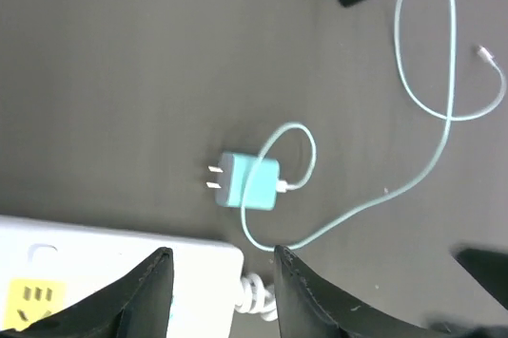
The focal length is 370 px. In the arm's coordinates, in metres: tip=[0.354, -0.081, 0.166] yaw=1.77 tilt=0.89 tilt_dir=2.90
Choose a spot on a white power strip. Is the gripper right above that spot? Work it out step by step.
White power strip: at (2, 271)
Spot straight below the gripper: (133, 218)
Error right in the picture ≈ -0.088 m
Error up in the picture ≈ -0.024 m
Picture right, in the arm's axes = (cos(yaw), sin(yaw)) = (cos(1.77), sin(1.77)) = (-0.198, 0.980)
Picture up, in the arm's axes = (-sin(yaw), cos(yaw)) = (-0.980, -0.198)
Move = error right × picture right + error up × picture up = -0.088 × (-0.198, 0.980) + (-0.024) × (-0.980, -0.198) = (0.041, -0.081) m
Goal = tip + move = (0.354, -0.081) + (0.041, -0.081) = (0.395, -0.162) m
Length of the move = √(0.041² + (-0.081)²) = 0.091 m
Lined up (within 0.02 m)? 0.091 ≥ 0.02, so no
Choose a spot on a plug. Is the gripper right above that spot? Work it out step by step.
Plug: at (232, 169)
Spot straight below the gripper: (133, 218)
Error right in the picture ≈ 0.070 m
Error up in the picture ≈ 0.036 m
Picture right, in the arm's axes = (cos(yaw), sin(yaw)) = (cos(1.77), sin(1.77)) = (-0.198, 0.980)
Picture up, in the arm's axes = (-sin(yaw), cos(yaw)) = (-0.980, -0.198)
Move = error right × picture right + error up × picture up = 0.070 × (-0.198, 0.980) + 0.036 × (-0.980, -0.198) = (-0.049, 0.061) m
Goal = tip + move = (0.354, -0.081) + (-0.049, 0.061) = (0.305, -0.020) m
Length of the move = √((-0.049)² + 0.061²) = 0.078 m
Lined up (within 0.02 m)? 0.078 ≥ 0.02, so no
